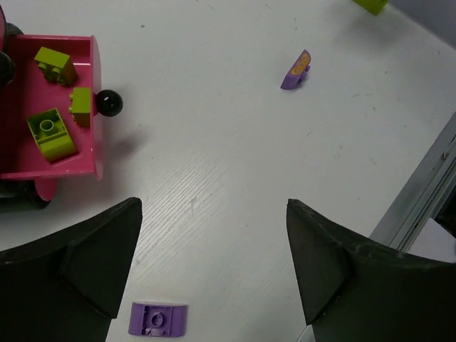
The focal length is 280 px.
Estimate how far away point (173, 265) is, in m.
0.344
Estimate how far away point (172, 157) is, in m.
0.391
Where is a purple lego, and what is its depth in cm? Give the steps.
Position in the image: (296, 74)
Opposite edges: (287, 89), (309, 54)
Size in pixels = sqrt((309 - 287)^2 + (89 - 54)^2) = 41 px
Physical size ≈ 6.1 cm
Depth = focal length * physical size / size in pixels = 280 * 6.1 / 41 = 41.7 cm
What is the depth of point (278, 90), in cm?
44.7
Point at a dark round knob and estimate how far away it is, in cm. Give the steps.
Position in the image: (110, 103)
Opposite edges: (96, 103), (122, 103)
Size in pixels = 122 - 96 = 26 px
Physical size ≈ 2.8 cm
Depth = focal length * physical size / size in pixels = 280 * 2.8 / 26 = 30.2 cm
